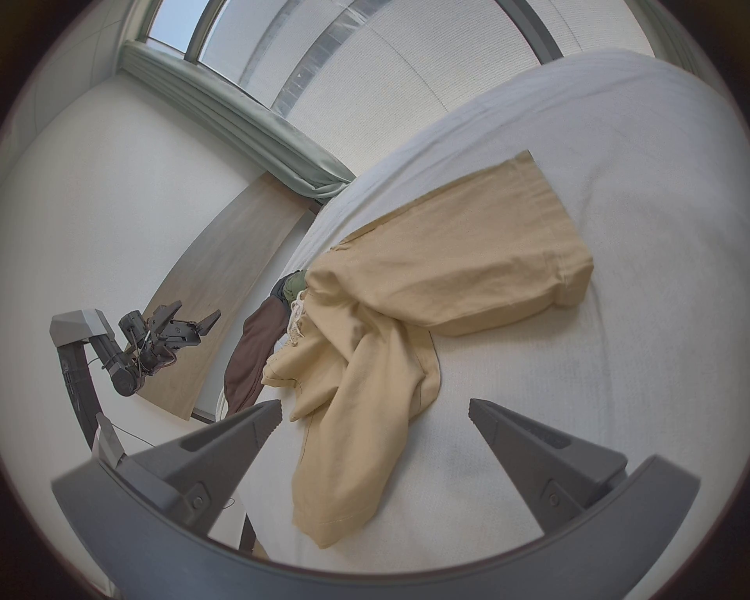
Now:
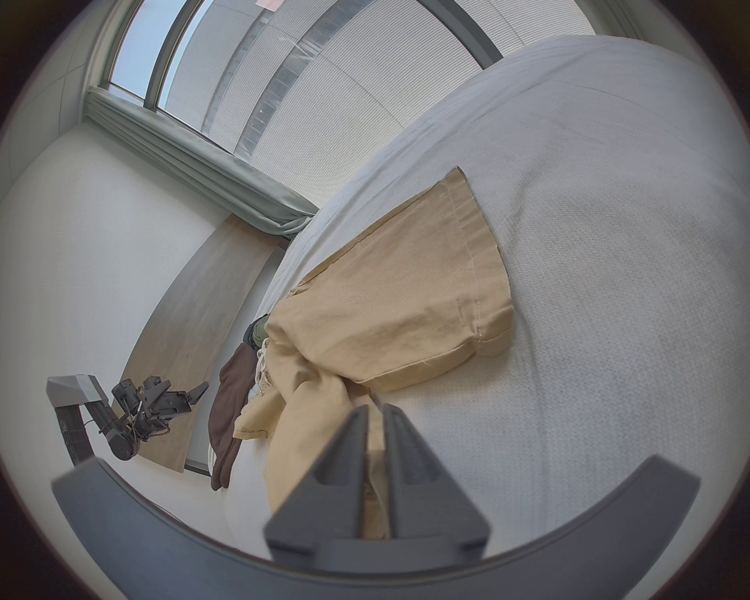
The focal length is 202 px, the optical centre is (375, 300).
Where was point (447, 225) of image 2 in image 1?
[519, 199]
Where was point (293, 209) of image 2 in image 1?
[329, 173]
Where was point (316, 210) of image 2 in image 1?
[353, 177]
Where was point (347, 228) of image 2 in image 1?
[397, 194]
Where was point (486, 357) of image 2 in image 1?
[560, 310]
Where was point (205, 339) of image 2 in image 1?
[229, 291]
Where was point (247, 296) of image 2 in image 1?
[274, 254]
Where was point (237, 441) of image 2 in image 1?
[259, 387]
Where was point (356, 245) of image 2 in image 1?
[412, 208]
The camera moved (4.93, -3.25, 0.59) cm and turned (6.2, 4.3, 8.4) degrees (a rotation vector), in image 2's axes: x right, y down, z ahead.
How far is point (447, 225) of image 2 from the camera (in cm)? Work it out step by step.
In image 1: (519, 199)
Lens distortion: too large to triangulate
Estimated depth ≈ 18.2 cm
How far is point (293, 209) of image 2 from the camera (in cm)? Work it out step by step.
In image 1: (329, 173)
Lens distortion: too large to triangulate
Estimated depth ≈ 116.6 cm
